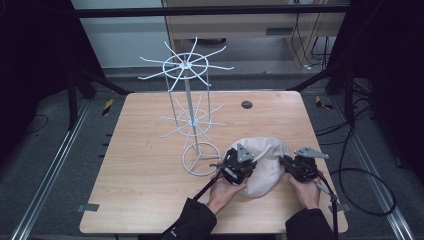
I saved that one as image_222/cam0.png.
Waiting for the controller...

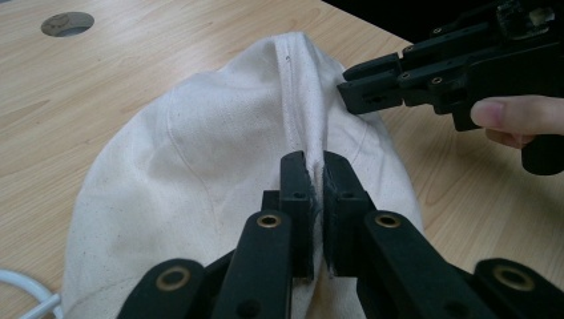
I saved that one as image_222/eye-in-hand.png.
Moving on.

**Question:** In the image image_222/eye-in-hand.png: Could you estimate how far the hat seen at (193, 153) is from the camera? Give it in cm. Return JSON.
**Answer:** {"result_cm": 16.6}

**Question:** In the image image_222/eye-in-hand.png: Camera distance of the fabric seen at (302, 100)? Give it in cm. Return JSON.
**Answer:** {"result_cm": 13.2}

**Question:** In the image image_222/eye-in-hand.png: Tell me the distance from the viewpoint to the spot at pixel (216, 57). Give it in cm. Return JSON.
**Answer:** {"result_cm": 28.4}

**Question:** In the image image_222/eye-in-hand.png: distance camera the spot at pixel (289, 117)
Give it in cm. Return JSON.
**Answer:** {"result_cm": 13.6}

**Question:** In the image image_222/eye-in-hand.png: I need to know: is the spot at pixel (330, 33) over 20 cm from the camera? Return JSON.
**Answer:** {"result": true}

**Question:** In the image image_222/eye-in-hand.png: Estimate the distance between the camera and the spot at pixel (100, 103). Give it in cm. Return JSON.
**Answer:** {"result_cm": 23.9}

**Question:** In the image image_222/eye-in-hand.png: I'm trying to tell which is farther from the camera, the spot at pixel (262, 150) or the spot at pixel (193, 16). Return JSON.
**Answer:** {"result": "spot at pixel (193, 16)"}

